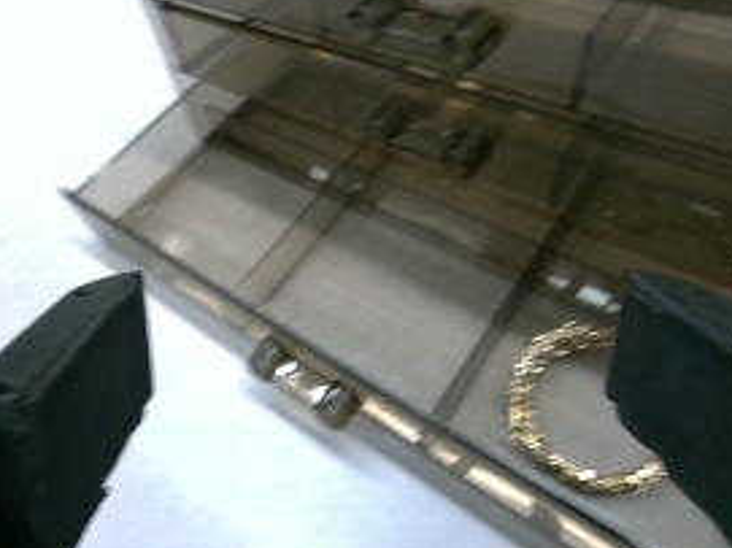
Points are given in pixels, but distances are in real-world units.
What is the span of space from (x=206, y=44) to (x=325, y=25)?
5.8cm

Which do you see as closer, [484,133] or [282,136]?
[484,133]

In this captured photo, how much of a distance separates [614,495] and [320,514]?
75mm

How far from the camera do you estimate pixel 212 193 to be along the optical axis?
0.761 ft

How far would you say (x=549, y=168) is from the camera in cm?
14.9

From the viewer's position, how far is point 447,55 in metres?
0.134

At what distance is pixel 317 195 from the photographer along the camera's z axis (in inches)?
8.68

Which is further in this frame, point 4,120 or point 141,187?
point 4,120

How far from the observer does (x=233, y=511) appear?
16.0 cm

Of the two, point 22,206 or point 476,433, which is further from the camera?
point 22,206

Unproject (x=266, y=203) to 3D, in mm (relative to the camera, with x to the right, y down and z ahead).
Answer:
(-39, -27, 225)

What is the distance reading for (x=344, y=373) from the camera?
5.78 inches

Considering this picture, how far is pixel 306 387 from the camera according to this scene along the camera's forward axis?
0.532ft

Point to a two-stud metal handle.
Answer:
[301, 390]

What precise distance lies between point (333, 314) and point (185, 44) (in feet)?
0.360

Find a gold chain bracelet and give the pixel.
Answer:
(525, 390)

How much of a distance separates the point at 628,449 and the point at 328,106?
5.06 inches

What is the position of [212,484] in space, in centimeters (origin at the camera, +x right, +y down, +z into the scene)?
(-4.4, 6.0, 16.5)

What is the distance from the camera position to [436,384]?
0.175 meters
